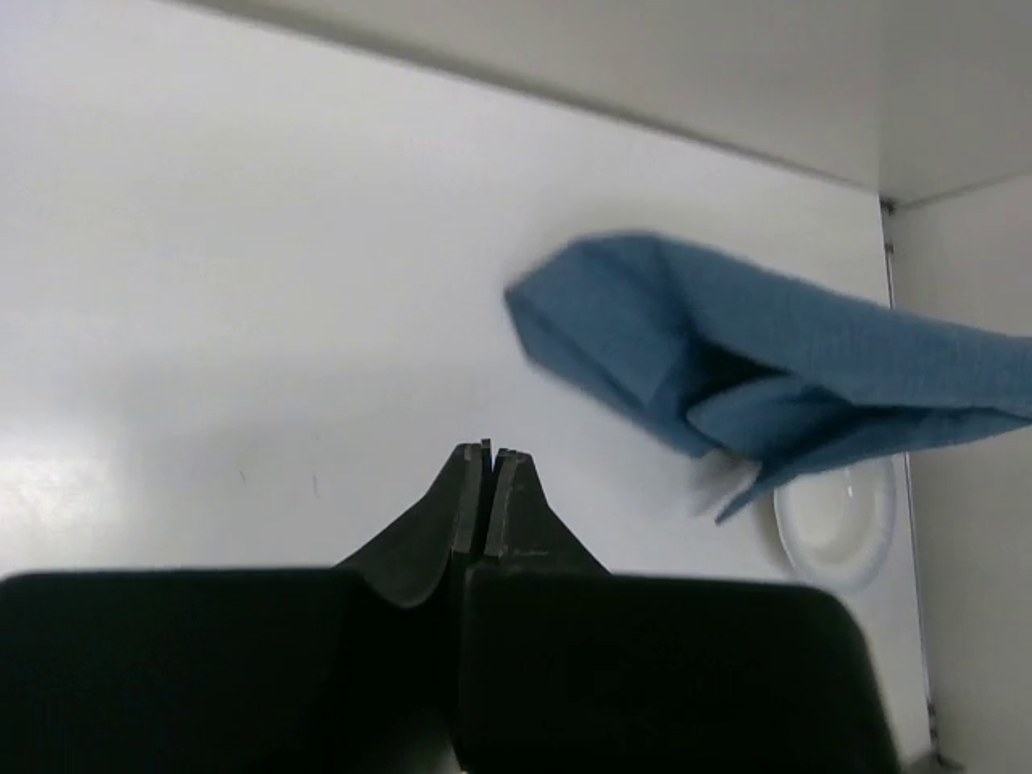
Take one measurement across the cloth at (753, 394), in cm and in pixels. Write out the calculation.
Real size ≈ 32.9 cm
Opposite edges: (516, 328), (934, 446)
Size in the image = sqrt((934 - 516)^2 + (446 - 328)^2) = 434 px
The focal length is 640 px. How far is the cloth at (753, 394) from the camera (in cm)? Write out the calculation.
Depth = focal length * real size / size in the image = 640 * 32.9 / 434 = 48.5 cm
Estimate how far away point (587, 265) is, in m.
0.55
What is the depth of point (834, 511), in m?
0.71
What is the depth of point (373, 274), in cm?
45.6
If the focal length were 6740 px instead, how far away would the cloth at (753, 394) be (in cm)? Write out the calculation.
Depth = focal length * real size / size in the image = 6740 * 32.9 / 434 = 510.9 cm
